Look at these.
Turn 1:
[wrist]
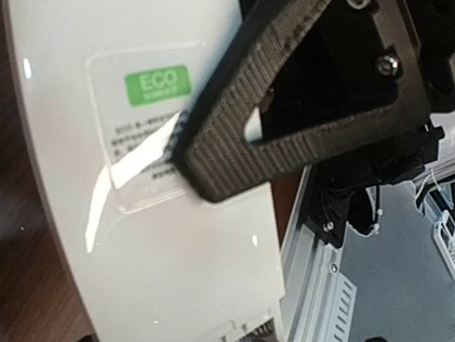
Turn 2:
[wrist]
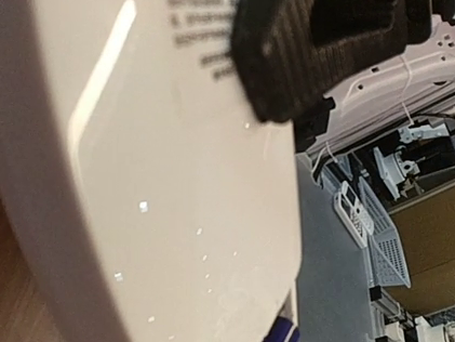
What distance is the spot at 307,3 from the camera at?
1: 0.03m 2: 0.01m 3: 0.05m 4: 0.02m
3: 0.05m

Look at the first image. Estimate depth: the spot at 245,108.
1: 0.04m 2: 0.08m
2: 0.08m

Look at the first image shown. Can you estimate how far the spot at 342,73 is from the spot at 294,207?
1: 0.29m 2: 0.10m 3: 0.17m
1: 0.29m

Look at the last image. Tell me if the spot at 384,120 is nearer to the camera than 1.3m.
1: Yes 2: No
1: Yes

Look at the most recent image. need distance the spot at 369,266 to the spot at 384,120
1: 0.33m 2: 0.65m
1: 0.33m

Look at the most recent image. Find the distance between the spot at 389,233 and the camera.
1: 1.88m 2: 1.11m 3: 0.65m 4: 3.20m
2: 1.11m

